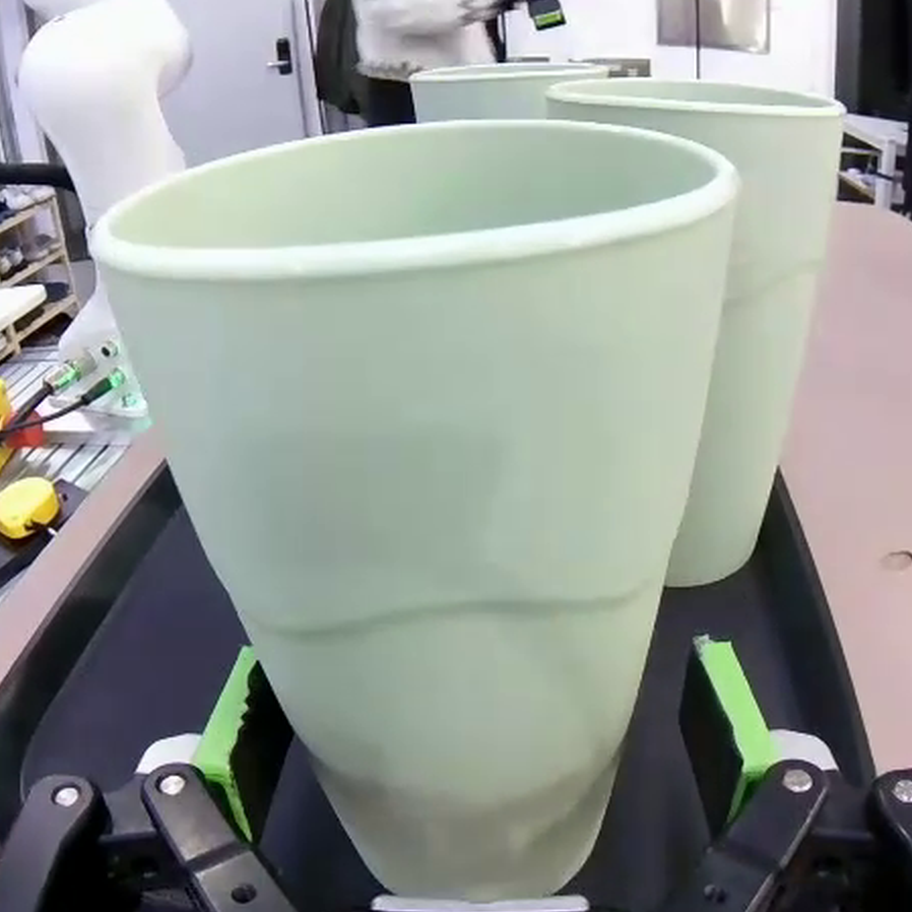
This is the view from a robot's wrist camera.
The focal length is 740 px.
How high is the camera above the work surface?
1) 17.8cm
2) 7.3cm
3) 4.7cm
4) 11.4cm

1) 17.8cm

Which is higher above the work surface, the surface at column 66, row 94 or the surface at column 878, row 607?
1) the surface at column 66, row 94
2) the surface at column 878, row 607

1) the surface at column 66, row 94

